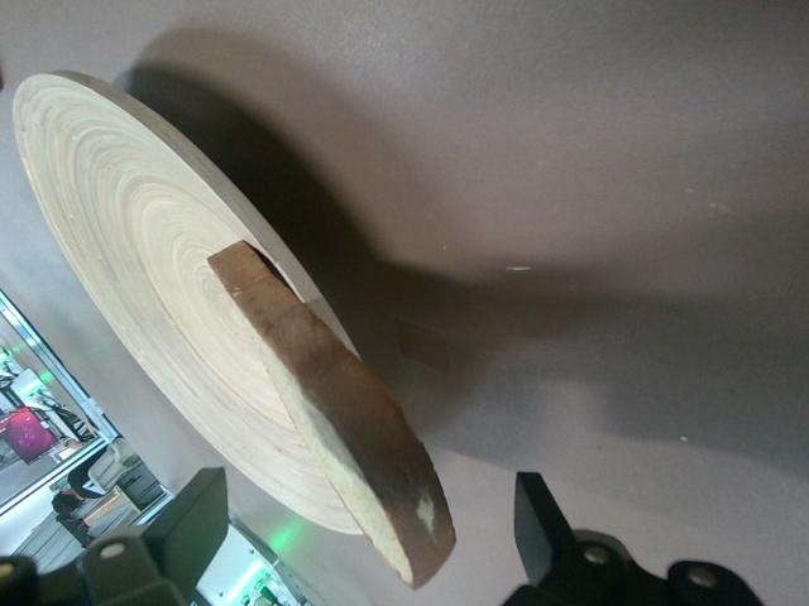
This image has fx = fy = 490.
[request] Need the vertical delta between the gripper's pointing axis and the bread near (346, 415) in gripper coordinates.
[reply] Up by 0.028 meters.
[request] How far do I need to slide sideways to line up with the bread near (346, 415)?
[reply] Left by 0.008 meters.
